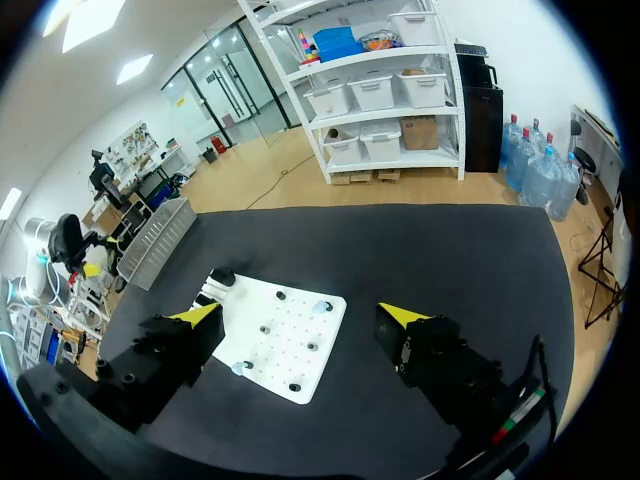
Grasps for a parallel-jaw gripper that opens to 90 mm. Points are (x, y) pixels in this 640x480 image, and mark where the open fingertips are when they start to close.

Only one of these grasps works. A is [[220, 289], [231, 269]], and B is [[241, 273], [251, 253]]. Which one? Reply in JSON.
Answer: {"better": "A", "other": "misses"}

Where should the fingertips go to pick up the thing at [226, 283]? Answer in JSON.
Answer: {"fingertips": [[225, 263], [226, 298]]}

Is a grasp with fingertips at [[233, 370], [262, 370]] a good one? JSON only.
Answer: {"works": true}

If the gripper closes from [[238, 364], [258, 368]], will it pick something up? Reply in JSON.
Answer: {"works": true}

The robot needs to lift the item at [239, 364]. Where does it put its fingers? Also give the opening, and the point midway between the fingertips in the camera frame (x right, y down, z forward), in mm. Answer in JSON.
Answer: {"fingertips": [[231, 373], [264, 376]], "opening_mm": 59, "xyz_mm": [-85, 202, 242]}

